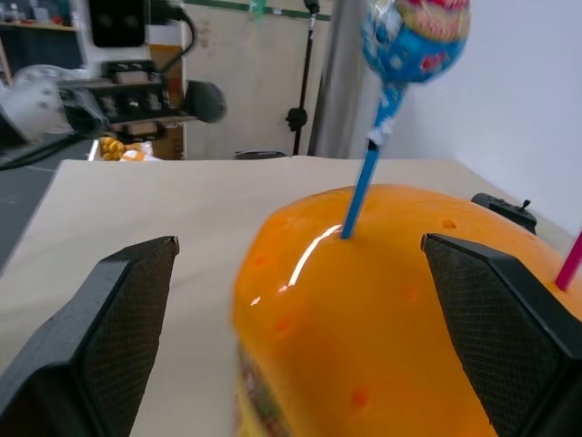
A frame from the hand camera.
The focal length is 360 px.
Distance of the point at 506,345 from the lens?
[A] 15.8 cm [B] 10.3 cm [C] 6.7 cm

[C] 6.7 cm

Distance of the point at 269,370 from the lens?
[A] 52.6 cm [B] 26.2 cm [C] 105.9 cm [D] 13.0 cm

[D] 13.0 cm

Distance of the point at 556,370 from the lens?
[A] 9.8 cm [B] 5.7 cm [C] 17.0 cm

[B] 5.7 cm

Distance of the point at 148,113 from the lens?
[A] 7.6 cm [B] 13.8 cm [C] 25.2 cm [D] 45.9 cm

[C] 25.2 cm

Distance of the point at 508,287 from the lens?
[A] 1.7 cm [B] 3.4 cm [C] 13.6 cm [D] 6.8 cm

[D] 6.8 cm

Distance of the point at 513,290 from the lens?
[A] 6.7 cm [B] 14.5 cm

[A] 6.7 cm

